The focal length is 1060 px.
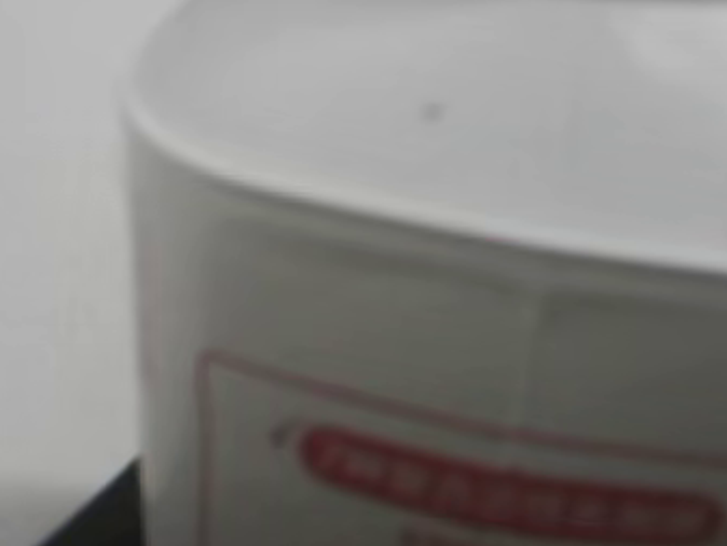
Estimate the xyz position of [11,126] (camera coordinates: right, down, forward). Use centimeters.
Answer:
(-7.3, -3.1, 22.8)

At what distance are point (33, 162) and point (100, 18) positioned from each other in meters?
0.071

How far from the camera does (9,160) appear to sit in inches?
8.59

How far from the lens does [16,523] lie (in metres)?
0.150

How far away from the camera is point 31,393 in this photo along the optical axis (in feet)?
0.553

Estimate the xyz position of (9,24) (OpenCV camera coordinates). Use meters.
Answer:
(-0.086, -0.061, 0.265)

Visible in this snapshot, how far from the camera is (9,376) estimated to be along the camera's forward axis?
0.560 ft

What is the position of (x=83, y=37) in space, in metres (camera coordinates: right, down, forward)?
(-0.069, -0.058, 0.265)

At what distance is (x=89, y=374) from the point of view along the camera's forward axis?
17.5cm

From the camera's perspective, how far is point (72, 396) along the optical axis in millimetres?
170

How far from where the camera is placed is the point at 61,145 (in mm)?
225

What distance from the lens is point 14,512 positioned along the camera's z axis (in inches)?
5.95

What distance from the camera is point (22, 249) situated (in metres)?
0.196
